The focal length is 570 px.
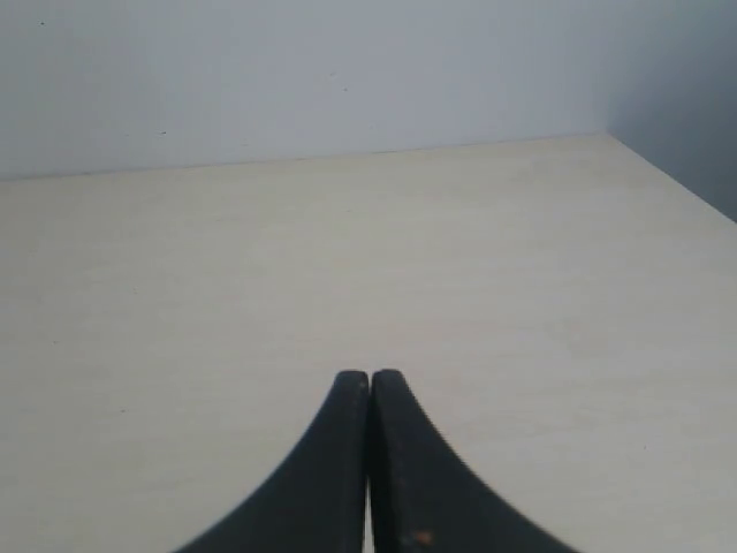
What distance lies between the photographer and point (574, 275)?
476 millimetres

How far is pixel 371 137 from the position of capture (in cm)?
66.9

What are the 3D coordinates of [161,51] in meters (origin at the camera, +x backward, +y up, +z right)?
(-0.576, 0.205, -0.206)

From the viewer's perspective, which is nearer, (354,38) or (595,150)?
(354,38)

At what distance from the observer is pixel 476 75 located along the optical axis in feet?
2.099

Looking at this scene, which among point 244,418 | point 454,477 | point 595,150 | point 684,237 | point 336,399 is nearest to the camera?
point 454,477

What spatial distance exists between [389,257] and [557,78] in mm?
326

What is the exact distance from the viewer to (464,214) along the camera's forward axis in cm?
56.3

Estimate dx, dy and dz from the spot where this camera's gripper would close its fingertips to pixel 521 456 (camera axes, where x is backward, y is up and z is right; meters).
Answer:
(-0.208, -0.084, 0.089)

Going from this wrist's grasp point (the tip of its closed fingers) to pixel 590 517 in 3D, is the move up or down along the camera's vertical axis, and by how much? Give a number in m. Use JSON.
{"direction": "down", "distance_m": 0.104}

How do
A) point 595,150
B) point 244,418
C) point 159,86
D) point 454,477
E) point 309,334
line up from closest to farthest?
point 454,477, point 244,418, point 309,334, point 159,86, point 595,150

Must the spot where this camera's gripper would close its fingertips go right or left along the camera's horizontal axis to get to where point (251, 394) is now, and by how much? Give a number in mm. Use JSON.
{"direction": "left", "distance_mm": 75}

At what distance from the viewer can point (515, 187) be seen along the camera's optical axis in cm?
61.1

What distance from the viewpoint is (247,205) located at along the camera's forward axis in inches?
22.91

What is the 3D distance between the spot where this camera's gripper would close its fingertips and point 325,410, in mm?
25

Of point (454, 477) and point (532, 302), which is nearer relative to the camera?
point (454, 477)

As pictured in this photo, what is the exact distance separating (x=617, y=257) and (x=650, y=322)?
0.087m

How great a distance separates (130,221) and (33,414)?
238 mm

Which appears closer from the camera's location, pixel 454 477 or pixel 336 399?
pixel 454 477

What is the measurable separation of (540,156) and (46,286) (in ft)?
1.751

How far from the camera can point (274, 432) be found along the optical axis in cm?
34.5

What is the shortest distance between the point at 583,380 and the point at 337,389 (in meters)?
0.316

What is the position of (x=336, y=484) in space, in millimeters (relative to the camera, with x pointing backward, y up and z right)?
(-76, -30, -4)

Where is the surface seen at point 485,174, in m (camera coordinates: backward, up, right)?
(-0.638, 0.090, 0.133)

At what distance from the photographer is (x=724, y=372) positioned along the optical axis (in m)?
0.384

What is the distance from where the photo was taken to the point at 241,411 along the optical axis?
1.177 feet
